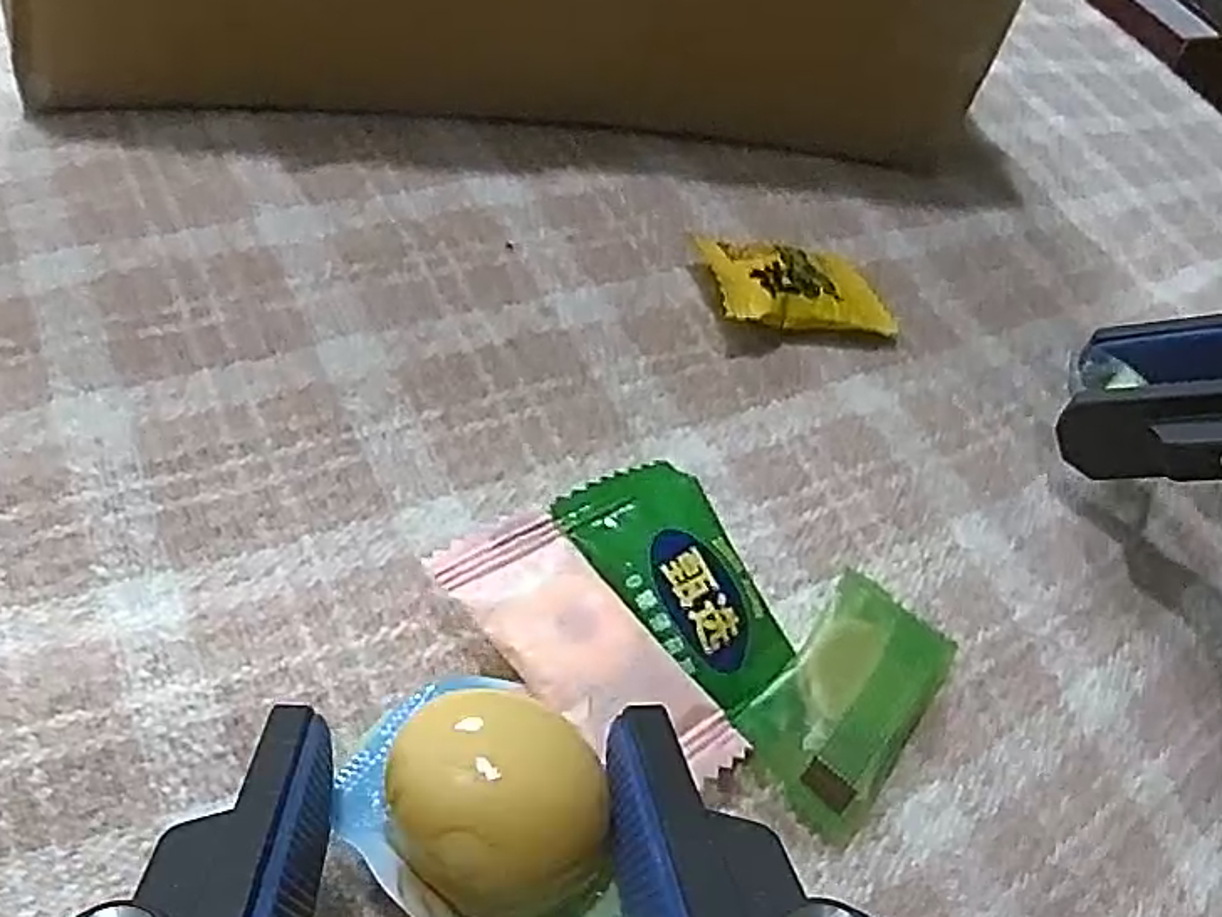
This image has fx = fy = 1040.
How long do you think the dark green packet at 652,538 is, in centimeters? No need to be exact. Roughly 4 centimeters at its longest.
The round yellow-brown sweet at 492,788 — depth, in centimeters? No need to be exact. Its depth is about 11 centimeters.
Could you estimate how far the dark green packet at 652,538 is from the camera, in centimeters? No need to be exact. About 16 centimeters.
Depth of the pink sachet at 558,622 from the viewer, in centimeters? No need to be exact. The camera is 14 centimeters from the pink sachet at 558,622.
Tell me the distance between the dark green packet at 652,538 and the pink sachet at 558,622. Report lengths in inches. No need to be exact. Looks like 1 inch.
